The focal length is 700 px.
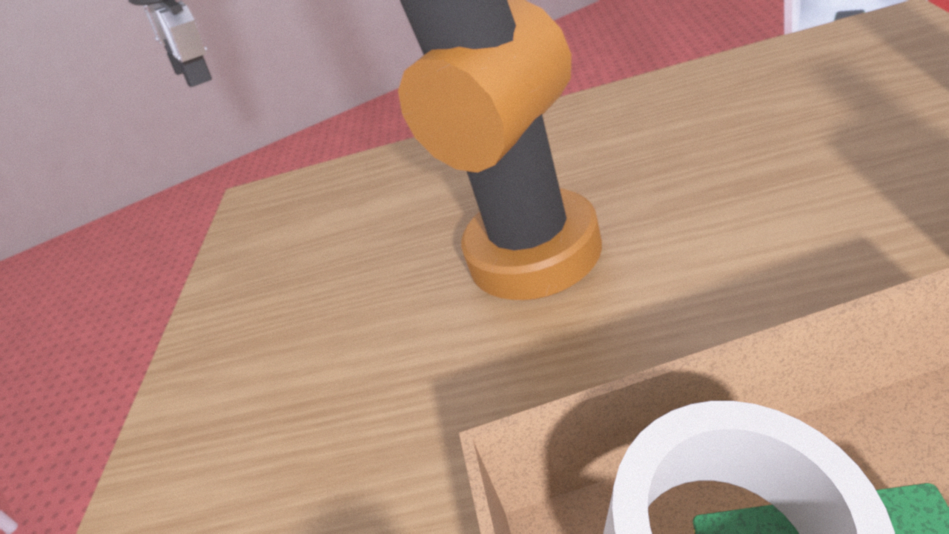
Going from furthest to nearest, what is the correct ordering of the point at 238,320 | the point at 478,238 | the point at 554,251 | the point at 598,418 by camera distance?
the point at 238,320 → the point at 478,238 → the point at 554,251 → the point at 598,418

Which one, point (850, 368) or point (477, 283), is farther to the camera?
point (477, 283)

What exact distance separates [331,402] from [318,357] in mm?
56

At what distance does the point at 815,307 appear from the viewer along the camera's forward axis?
1.543 ft

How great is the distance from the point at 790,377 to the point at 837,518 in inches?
4.73

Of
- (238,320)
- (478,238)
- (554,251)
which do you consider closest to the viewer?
(554,251)

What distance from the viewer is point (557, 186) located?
0.54 metres

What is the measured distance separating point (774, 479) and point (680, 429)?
5.3 centimetres

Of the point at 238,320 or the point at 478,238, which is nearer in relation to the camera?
the point at 478,238

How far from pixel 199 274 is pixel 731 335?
0.52 meters

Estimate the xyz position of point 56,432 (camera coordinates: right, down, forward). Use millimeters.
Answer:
(-1125, 446, 1898)

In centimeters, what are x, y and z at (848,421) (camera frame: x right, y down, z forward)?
(21.0, 8.7, 39.6)

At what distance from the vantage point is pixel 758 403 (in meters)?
0.39

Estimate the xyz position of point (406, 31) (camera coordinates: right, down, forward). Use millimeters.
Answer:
(-287, -995, 2981)

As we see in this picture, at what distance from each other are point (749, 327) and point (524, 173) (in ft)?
0.61

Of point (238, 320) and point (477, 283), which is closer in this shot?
point (477, 283)

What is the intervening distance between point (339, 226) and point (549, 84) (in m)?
0.31

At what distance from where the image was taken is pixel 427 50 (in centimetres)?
46.4

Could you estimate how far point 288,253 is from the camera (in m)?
0.71

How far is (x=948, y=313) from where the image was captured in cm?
37.9

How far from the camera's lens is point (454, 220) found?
669mm

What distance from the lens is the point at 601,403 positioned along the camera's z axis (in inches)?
14.55

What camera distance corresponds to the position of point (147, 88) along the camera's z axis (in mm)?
2719
